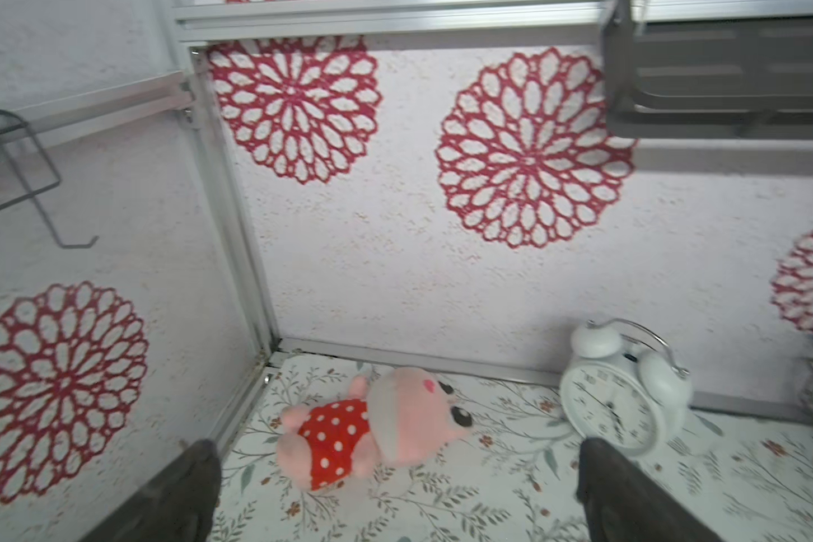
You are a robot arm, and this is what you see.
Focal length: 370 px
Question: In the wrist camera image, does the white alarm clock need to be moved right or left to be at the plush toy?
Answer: left

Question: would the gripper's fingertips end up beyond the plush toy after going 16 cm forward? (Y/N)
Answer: N

